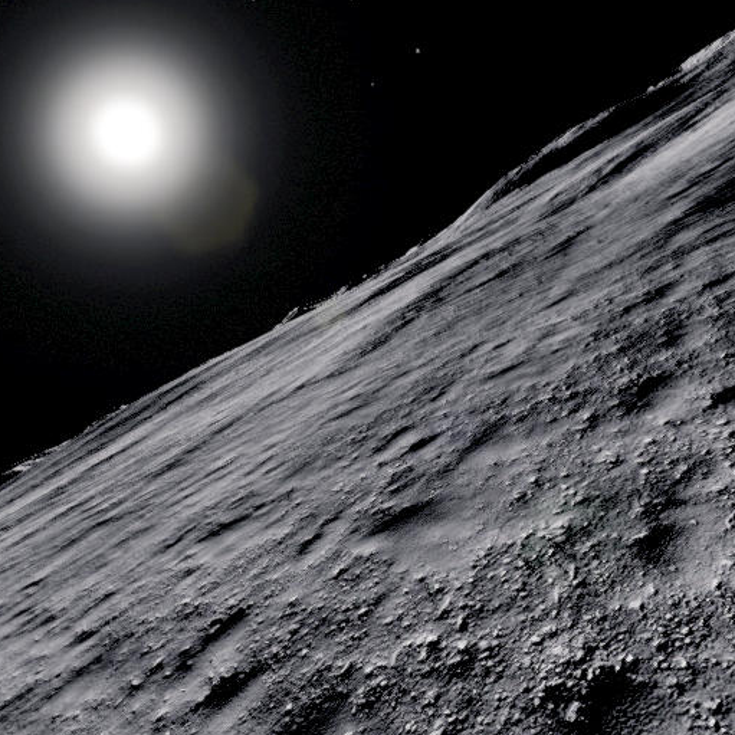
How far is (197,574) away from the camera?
702 cm

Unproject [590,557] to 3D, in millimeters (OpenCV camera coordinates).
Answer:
(1798, 1526, 3651)

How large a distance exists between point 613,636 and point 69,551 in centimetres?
1418

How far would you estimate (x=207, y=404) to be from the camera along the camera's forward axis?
34.2 meters

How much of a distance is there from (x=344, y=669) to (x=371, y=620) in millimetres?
475

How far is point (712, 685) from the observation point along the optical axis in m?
2.46

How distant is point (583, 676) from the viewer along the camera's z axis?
2845 mm

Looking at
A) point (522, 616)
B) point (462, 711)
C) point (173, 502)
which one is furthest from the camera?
point (173, 502)

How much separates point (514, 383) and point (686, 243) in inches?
262

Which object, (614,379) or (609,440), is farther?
(614,379)

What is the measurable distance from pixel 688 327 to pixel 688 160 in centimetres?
1722

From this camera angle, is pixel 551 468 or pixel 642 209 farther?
pixel 642 209

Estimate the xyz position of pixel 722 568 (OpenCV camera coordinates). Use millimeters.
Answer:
(2392, 1354, 3023)

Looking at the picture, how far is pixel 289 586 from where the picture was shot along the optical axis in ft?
17.8

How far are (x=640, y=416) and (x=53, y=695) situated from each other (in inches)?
309

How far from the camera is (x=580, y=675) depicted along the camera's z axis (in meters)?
2.86

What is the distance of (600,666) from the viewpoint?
2.85 metres

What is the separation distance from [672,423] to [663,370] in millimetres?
1389

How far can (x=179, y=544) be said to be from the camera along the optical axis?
8.71m

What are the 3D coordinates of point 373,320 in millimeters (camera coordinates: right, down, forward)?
(379, -2727, 26404)

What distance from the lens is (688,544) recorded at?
10.9 feet

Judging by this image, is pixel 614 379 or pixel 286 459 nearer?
pixel 614 379

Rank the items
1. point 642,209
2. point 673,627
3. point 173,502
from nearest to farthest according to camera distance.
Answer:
point 673,627 → point 173,502 → point 642,209
